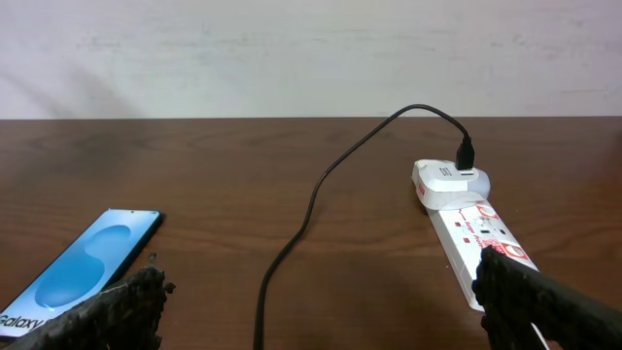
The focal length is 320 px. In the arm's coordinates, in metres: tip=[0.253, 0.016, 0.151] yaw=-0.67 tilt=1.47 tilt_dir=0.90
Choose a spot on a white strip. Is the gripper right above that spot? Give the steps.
White strip: pixel (478, 233)
Where the gripper would land: below the picture
Gap right in the picture ≈ 0.160 m
Gap up in the picture ≈ 0.167 m
Picture right, in the arm's axes = (cos(yaw), sin(yaw)) = (cos(-0.67), sin(-0.67)) = (0.784, -0.621)
Picture up, in the arm's axes = (-sin(yaw), cos(yaw)) = (0.621, 0.784)
Move = gap right × picture right + gap up × picture up = 0.160 × (0.784, -0.621) + 0.167 × (0.621, 0.784) = (0.229, 0.032) m
Target = tip + move = (0.253, 0.016) + (0.229, 0.032) = (0.482, 0.048) m
Distance to move = √(0.229² + 0.032²) = 0.231 m
Lined up (within 0.02 m)? 0.231 ≥ 0.02, so no
